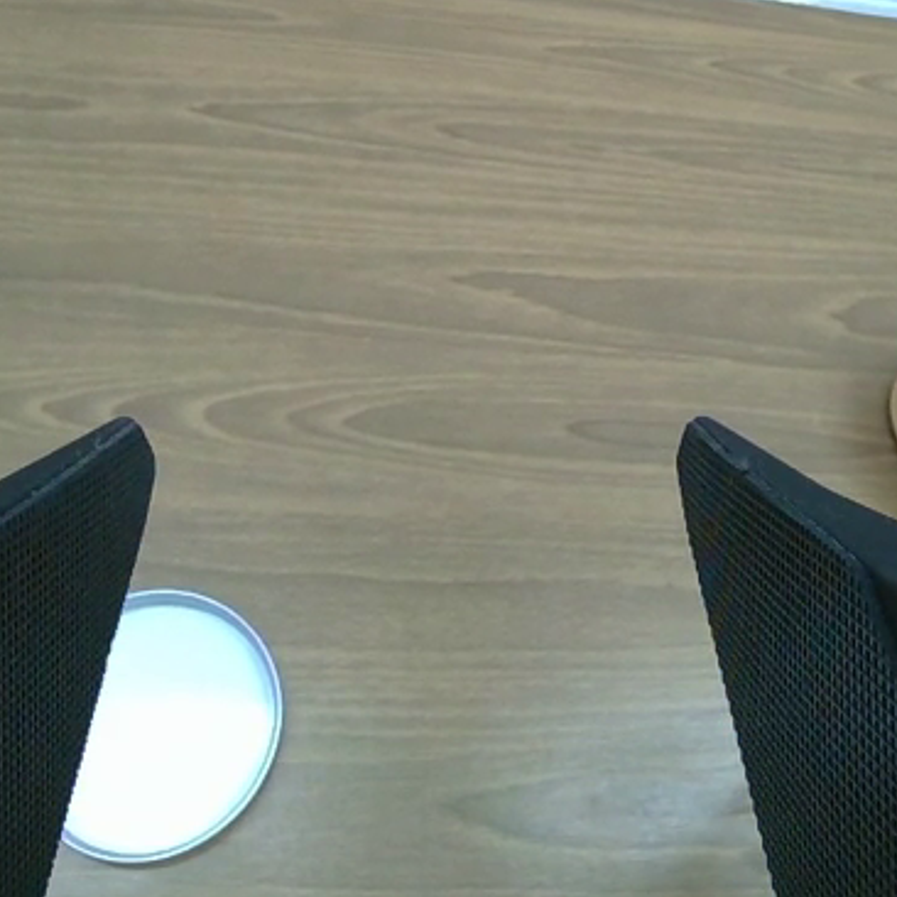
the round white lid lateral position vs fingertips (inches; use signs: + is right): -3.3
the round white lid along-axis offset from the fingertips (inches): 0.8
